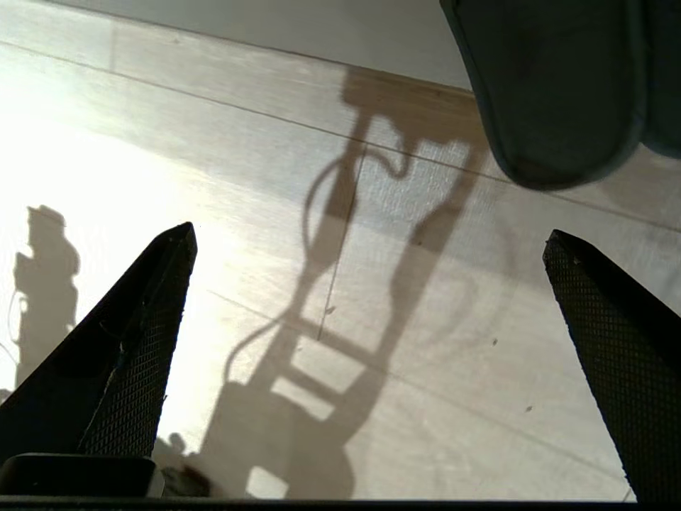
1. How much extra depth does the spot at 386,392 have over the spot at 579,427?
69 mm
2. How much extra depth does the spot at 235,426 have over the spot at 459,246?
155 mm
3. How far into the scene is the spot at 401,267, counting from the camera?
405 mm
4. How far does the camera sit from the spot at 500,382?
390 mm
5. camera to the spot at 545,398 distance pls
377 mm
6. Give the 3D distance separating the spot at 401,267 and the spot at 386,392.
126 mm
